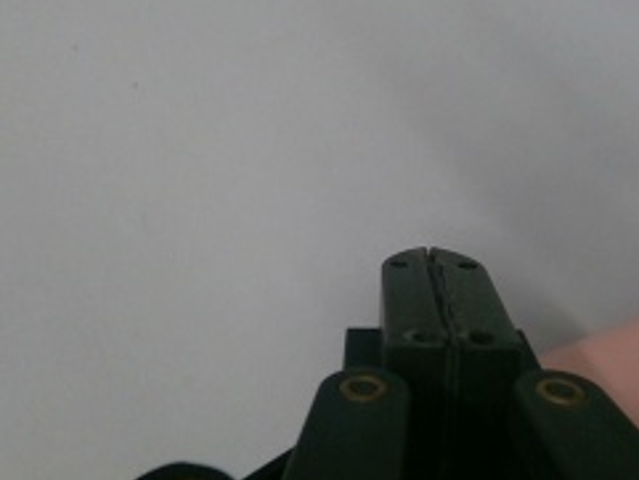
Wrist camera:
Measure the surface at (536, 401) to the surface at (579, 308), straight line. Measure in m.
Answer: 0.06 m.
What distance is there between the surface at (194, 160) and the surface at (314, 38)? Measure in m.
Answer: 0.05 m.
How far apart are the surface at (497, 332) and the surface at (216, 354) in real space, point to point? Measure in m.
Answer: 0.08 m.
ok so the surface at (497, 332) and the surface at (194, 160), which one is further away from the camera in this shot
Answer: The surface at (194, 160).
